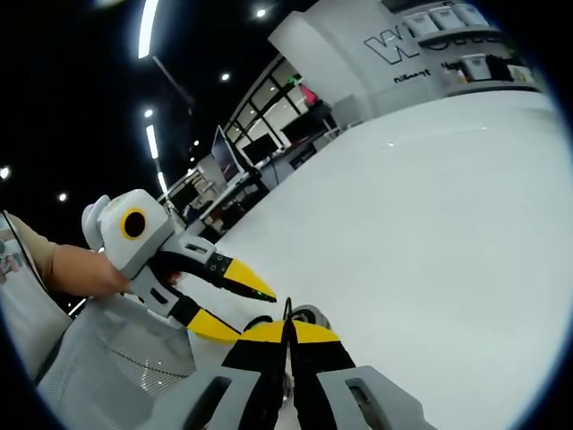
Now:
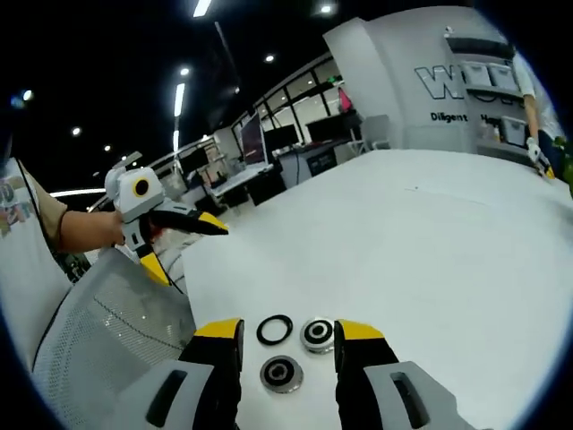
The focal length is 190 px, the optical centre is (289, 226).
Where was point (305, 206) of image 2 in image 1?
[286, 200]
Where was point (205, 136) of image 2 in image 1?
[190, 170]
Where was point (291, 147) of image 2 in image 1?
[272, 155]
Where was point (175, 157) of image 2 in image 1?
[166, 198]
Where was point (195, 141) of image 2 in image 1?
[181, 177]
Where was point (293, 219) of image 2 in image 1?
[275, 216]
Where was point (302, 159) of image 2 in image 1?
[284, 163]
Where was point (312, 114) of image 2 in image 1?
[284, 118]
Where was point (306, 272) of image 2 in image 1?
[290, 262]
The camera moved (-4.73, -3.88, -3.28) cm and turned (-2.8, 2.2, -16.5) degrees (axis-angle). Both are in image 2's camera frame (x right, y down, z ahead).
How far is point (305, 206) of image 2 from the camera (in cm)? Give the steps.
In image 1: (286, 200)
Lens distortion: small
Without the rotation = (286, 200) rotated by (2.8, -2.2, 16.5) degrees = (288, 190)
Parallax in x = 288 - 305 = -17 px
Pixels from centre = 288 - 289 = -1 px
Depth = (focal length · move right - pixels from centre · move ahead) / parallax = (190 · (-4.73) - (-1) · (-3.28)) / (-17) = (-898.7 - 3.28) / (-17) = -901.98 / (-17) = 53.1 cm
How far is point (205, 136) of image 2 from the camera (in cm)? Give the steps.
In image 1: (190, 170)
Lens distortion: too large to triangulate
Depth ≈ 374.0 cm
